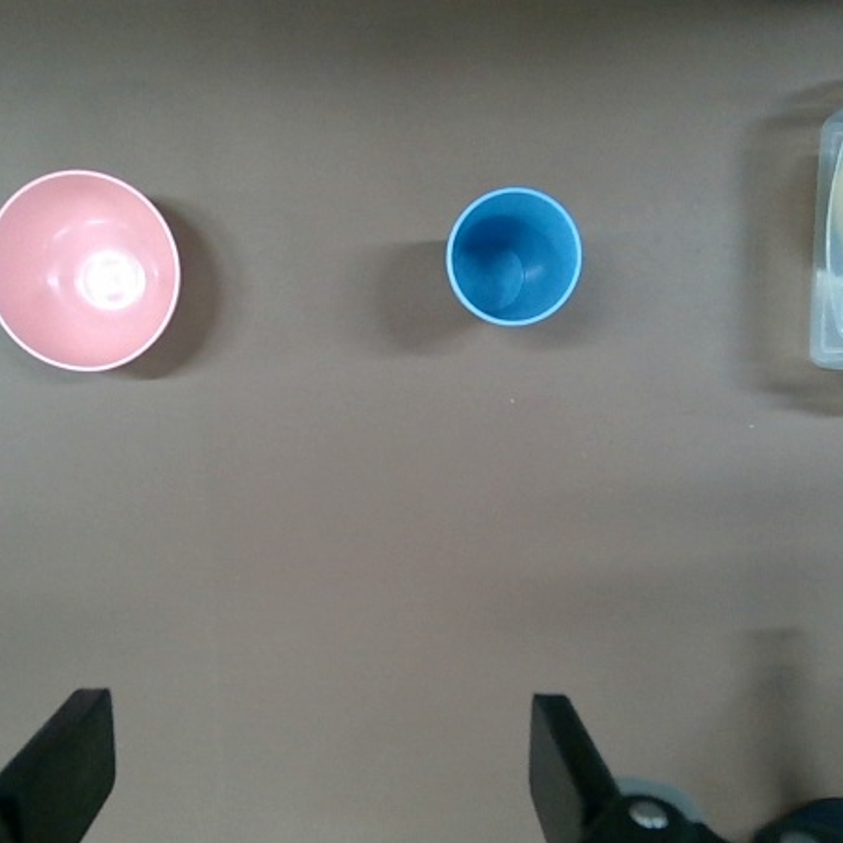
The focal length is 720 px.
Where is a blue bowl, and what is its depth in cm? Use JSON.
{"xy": [513, 249], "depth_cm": 52.9}
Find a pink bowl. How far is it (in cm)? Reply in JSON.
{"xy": [80, 251], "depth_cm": 52.6}
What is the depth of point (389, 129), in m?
0.532
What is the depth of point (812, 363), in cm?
55.3
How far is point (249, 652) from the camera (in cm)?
58.1
